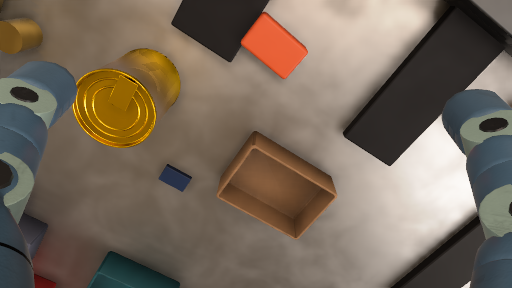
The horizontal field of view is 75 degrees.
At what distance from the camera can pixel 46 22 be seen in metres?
0.295

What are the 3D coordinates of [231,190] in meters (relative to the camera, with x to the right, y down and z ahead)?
(-0.026, 0.049, 0.350)

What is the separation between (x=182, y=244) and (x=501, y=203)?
1.245 ft

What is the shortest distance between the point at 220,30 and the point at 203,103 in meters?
0.074

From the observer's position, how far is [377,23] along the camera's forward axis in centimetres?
28.7

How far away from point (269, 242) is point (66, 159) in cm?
24.5

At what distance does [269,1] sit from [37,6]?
0.661 ft

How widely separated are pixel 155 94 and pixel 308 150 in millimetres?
165

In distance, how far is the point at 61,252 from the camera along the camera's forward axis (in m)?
0.416

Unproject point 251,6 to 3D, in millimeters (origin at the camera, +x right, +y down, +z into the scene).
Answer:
(-4, -113, 273)

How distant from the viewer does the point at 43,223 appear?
0.393 meters

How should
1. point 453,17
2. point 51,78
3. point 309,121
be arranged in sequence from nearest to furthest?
point 51,78 → point 453,17 → point 309,121

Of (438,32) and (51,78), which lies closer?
(51,78)

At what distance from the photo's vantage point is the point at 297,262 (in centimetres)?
41.1

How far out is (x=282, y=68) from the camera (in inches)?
11.20

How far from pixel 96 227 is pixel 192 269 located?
0.127 metres

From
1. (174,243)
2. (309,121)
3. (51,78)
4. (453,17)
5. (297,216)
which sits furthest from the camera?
(174,243)

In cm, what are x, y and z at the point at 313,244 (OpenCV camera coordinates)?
(6.9, 12.0, 39.8)

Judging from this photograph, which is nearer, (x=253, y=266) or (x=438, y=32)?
(x=438, y=32)

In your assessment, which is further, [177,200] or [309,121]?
[177,200]

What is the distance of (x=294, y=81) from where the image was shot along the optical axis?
1.022 ft

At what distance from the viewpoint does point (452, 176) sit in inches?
13.81

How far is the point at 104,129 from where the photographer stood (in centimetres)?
25.5
